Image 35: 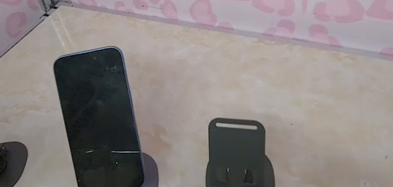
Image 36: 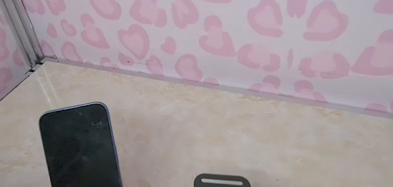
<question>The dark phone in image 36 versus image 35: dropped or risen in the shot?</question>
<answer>dropped</answer>
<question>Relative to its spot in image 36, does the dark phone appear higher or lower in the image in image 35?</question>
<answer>higher</answer>
